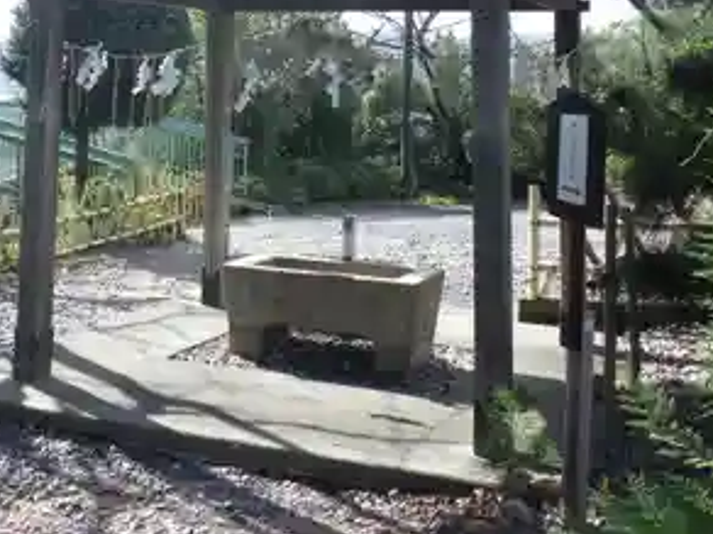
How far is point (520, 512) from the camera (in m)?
4.045
